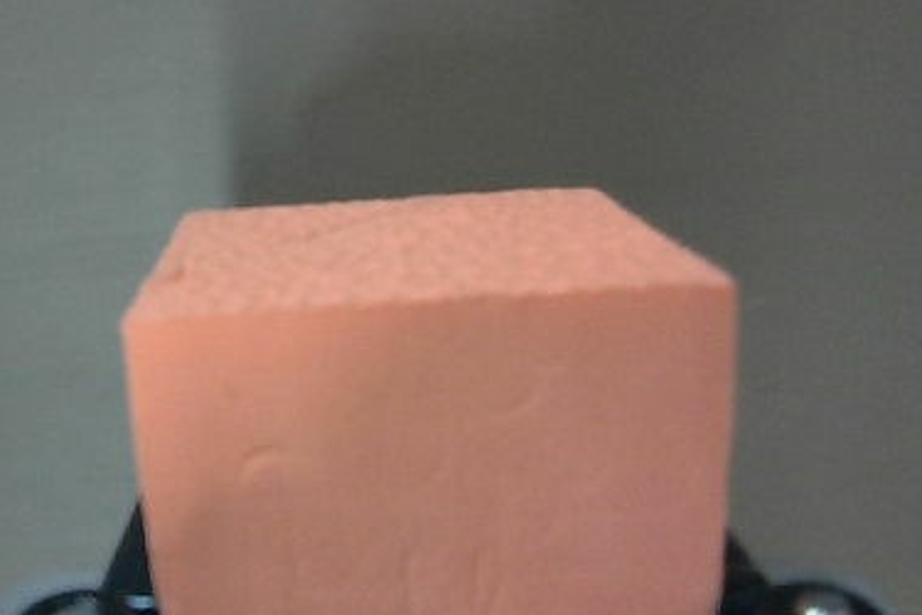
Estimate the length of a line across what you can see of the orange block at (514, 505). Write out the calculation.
True span: about 5.8 cm
Opposite edges: (146, 505), (724, 505)
Span in the image = 724 - 146 = 578 px
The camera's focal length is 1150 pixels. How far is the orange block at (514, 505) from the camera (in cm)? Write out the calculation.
Depth = focal length * true span / span in the image = 1150 * 5.8 / 578 = 11.5 cm
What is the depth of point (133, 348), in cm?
11.2
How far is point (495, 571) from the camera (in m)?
0.117
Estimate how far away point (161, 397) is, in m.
0.114
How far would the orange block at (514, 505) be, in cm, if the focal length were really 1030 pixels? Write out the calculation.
Depth = focal length * true span / span in the image = 1030 * 5.8 / 578 = 10.3 cm
